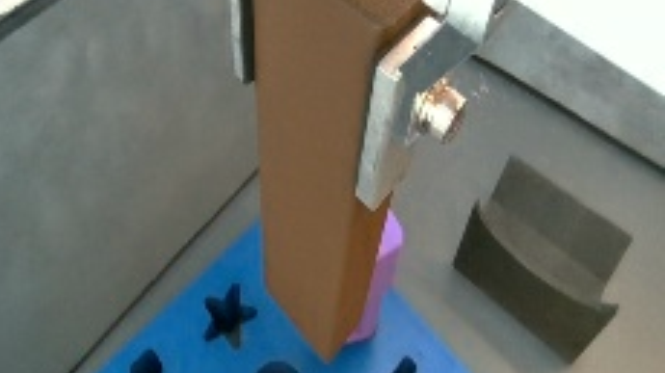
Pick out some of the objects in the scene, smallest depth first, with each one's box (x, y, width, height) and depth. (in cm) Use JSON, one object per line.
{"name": "purple block", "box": [347, 211, 58, 133], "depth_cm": 28.4}
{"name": "dark gray curved block", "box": [454, 156, 176, 205], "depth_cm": 44.2}

